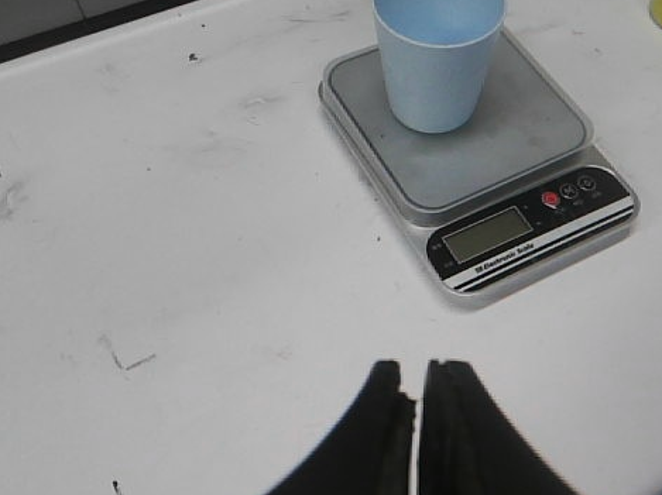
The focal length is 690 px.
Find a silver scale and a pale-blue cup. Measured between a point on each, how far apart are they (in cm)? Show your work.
Silver scale: at (501, 199), depth ~ 44.1 cm
Pale-blue cup: at (438, 7), depth ~ 42.9 cm
Gap in the image plane ~ 12.4 cm
Depth gap = 44.1 - 42.9 = 1.2 cm
Total distance = sqrt(gap in the image plane**2 + depth gap**2) = sqrt(12.4**2 + 1.2**2) = 12.5 cm
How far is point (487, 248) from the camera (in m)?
0.421
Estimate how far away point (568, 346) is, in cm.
41.1
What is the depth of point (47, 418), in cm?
37.3
